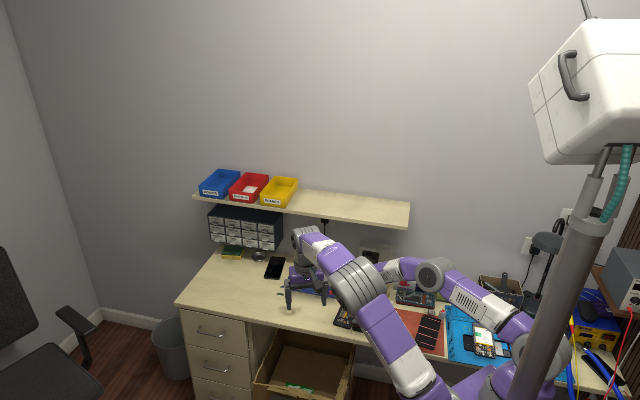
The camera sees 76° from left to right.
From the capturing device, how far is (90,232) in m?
2.27

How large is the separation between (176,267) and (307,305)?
2.992 ft

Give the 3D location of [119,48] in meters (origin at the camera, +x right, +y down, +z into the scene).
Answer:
(-0.839, -0.634, 1.710)

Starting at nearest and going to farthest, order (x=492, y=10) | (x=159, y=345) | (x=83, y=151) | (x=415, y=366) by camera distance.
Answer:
(x=415, y=366) < (x=492, y=10) < (x=83, y=151) < (x=159, y=345)

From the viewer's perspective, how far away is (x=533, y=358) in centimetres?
78.1

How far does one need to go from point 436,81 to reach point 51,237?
80.59 inches

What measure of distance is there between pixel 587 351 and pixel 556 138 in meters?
1.24

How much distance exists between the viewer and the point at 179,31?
161.2 centimetres

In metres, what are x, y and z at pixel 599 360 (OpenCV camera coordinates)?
(1.003, 0.576, 1.466)

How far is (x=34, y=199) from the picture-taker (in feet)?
6.62

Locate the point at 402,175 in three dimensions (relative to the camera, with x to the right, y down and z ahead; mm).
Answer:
(336, -100, 1662)

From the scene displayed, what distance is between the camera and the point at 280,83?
5.279ft

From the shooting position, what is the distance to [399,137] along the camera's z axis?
1.59 metres

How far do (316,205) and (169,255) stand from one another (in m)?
1.00

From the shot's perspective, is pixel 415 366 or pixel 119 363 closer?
pixel 415 366

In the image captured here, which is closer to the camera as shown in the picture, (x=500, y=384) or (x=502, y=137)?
(x=500, y=384)

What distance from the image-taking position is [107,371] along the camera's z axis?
2.26 m

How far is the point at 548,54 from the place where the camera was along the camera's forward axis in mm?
1341

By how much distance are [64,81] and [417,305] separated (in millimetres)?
1847

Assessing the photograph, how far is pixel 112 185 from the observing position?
2072mm

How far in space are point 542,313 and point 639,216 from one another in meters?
1.03

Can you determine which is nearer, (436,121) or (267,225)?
(436,121)

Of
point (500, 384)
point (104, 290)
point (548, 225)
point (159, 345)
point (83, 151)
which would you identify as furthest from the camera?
point (104, 290)
